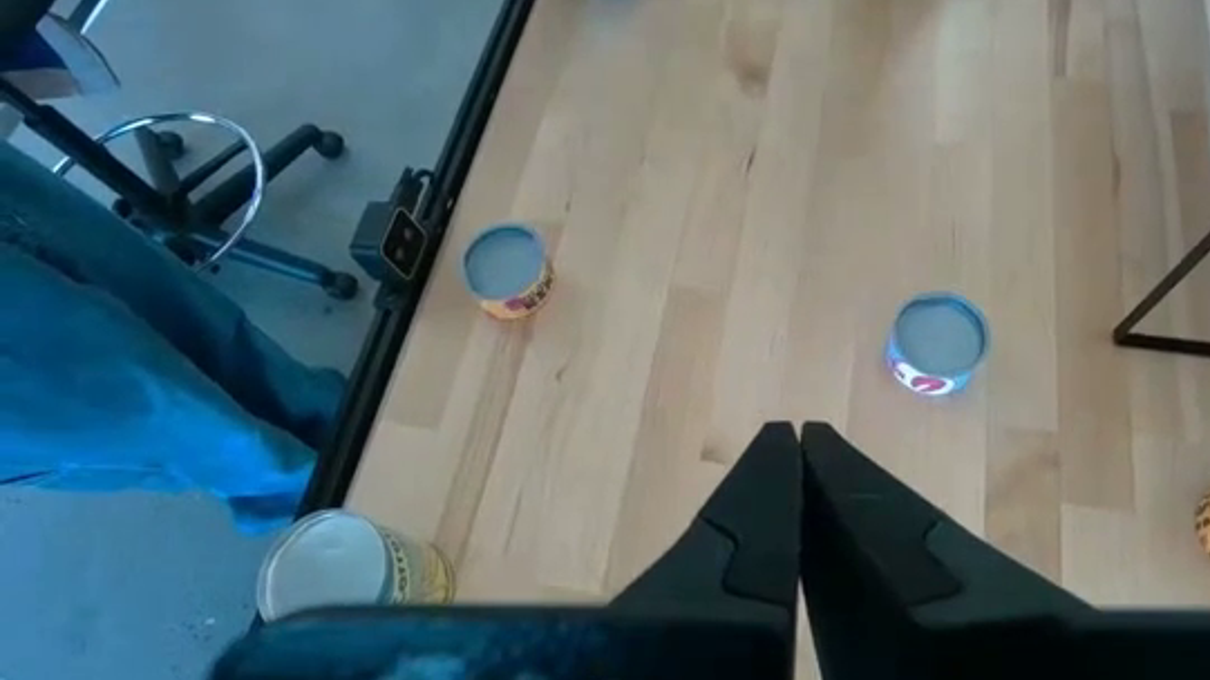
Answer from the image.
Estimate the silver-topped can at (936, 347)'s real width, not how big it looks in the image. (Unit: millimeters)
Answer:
60 mm
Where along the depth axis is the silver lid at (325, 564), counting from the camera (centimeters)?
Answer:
37.8 cm
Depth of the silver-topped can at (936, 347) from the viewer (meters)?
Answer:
0.487 m
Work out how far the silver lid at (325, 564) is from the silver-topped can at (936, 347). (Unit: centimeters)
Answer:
38.9 cm
